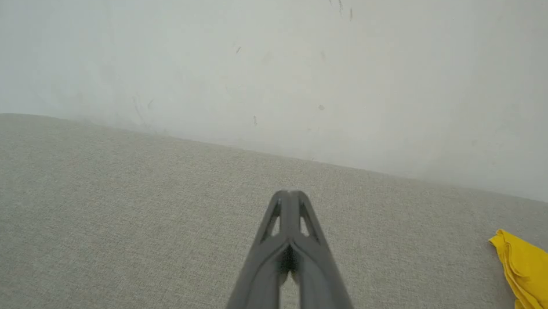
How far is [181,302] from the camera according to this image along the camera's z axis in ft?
0.73

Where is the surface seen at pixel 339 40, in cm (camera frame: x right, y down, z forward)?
(10.2, -17.6, 44.3)

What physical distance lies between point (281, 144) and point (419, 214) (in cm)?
30.4

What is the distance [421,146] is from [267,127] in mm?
285

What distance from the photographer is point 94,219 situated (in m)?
0.29

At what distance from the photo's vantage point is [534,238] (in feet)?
1.03

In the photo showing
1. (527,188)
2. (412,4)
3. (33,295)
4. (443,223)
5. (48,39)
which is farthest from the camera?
(48,39)

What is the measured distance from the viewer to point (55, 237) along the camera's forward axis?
0.27 meters

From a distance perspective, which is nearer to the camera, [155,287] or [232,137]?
[155,287]

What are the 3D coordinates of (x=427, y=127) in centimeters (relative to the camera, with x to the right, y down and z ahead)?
(26.1, -4.6, 47.5)

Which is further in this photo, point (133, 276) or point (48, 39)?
point (48, 39)

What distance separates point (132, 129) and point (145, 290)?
51.3cm

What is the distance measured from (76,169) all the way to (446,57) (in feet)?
1.75

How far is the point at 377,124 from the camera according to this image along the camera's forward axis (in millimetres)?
497

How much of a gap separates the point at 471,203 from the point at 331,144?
0.25m

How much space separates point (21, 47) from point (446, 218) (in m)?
0.86

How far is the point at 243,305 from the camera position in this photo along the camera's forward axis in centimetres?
6.0

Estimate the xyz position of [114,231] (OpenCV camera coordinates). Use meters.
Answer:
(-0.154, 0.074, 0.282)

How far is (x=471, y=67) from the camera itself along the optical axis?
16.12 inches

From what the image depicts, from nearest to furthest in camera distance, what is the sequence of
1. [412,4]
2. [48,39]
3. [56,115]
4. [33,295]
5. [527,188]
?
[33,295] < [412,4] < [527,188] < [48,39] < [56,115]

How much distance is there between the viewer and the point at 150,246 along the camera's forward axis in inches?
10.56

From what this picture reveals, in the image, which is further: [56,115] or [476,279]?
[56,115]

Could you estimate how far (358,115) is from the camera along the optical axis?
50.0 centimetres
